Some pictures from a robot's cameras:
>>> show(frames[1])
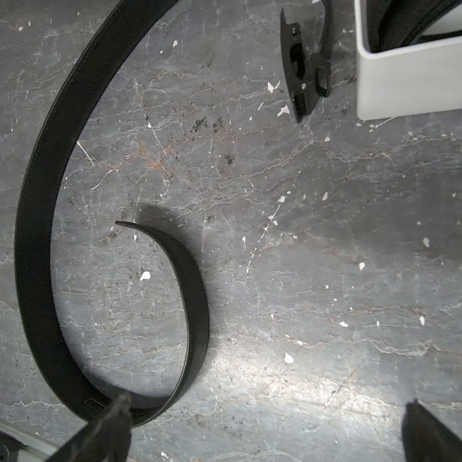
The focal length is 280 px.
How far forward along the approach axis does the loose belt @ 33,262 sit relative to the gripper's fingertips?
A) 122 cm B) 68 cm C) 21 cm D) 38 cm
C) 21 cm

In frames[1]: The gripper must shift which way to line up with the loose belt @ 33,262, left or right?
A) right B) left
B) left

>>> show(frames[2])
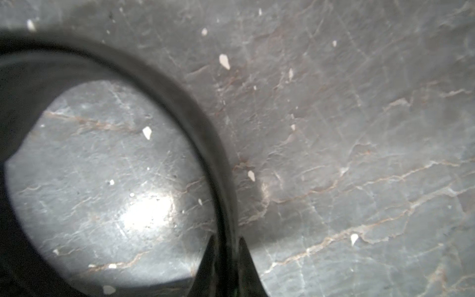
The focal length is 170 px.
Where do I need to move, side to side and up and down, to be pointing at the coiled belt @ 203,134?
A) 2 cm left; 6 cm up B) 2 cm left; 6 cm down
A) 2 cm left; 6 cm up

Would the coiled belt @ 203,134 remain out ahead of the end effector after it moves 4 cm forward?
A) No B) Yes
A) No

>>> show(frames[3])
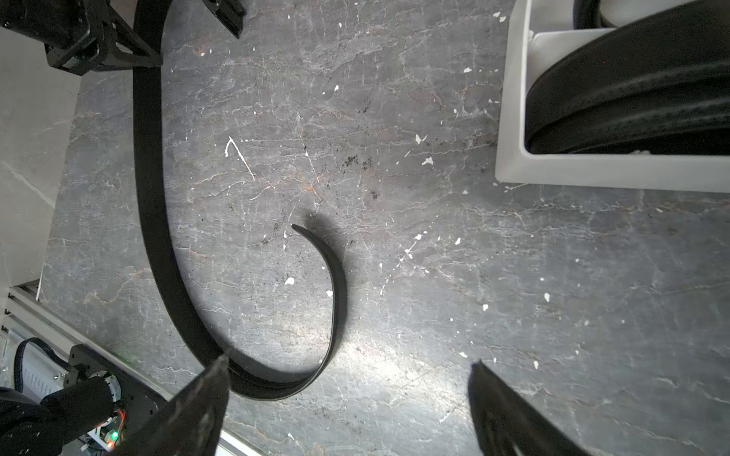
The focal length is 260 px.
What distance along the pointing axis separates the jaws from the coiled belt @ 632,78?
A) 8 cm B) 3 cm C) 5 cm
A) 8 cm

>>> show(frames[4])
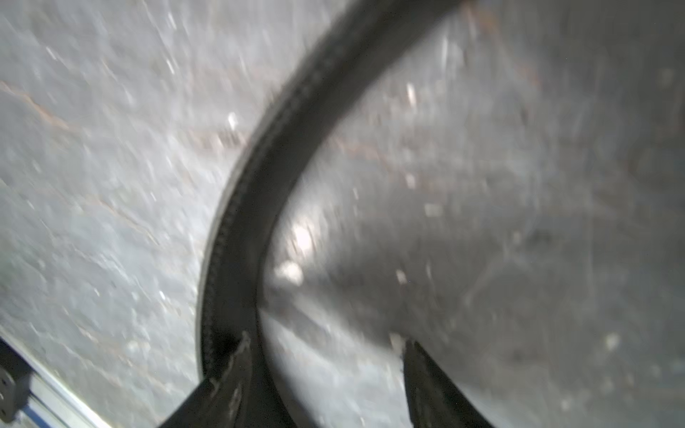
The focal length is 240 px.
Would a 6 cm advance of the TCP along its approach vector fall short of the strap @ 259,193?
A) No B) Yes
A) No

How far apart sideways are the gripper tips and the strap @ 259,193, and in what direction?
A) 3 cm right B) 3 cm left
B) 3 cm left

